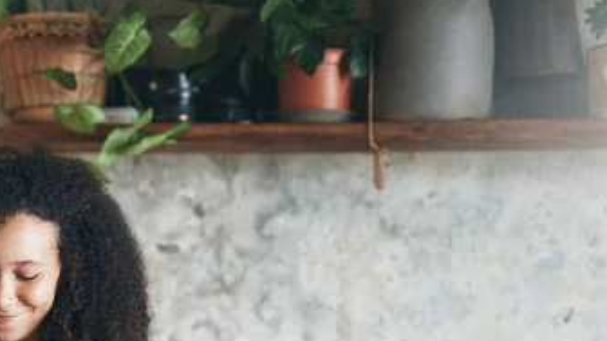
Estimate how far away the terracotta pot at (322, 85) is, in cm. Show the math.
Edge pixels: (277, 83), (352, 83)
Physical span ≈ 15.0 cm
Span in the image = 352 − 277 = 75 px
Focal length ≈ 1290 px
Distance = focal length × physical span / span in the image = 1290 × 15.0 / 75 = 258.0 cm
